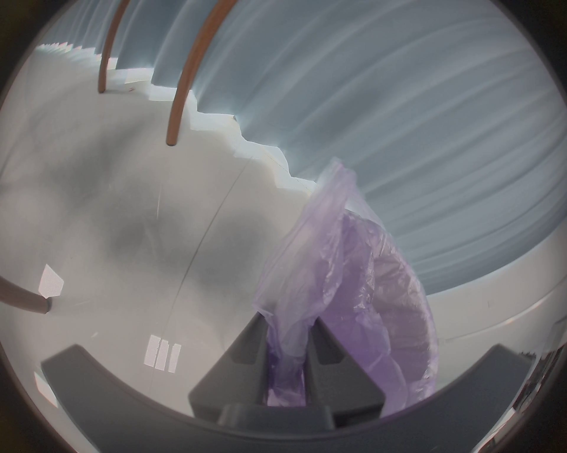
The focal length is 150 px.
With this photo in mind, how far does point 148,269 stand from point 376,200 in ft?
2.57

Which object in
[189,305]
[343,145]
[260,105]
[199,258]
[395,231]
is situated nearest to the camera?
[189,305]

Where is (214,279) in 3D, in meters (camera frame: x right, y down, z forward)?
(-0.135, 0.104, 0.278)

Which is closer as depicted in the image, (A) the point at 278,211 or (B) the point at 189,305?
(B) the point at 189,305

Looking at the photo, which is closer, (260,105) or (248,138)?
(260,105)

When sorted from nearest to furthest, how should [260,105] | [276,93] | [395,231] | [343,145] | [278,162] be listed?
[276,93], [260,105], [343,145], [278,162], [395,231]

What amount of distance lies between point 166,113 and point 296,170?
1.478 feet

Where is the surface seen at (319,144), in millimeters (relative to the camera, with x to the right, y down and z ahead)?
(112, -256, 432)

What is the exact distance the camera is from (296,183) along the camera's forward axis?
0.60 meters

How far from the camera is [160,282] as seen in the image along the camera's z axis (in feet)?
0.69

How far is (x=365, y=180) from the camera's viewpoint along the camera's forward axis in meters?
0.51

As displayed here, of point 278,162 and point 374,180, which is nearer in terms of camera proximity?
point 374,180

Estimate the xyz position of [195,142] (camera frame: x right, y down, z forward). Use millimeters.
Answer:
(-241, -231, 351)

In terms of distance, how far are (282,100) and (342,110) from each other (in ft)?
0.59

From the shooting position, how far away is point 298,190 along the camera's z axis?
0.59 m

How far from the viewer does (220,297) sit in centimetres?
27.2

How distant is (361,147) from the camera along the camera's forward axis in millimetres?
462

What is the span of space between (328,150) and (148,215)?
0.48m

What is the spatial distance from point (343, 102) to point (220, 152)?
39.1cm

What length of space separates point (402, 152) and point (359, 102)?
22.3cm

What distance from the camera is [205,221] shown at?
0.31 meters

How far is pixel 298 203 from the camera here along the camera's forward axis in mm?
557

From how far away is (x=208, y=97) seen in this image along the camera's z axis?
0.33 meters
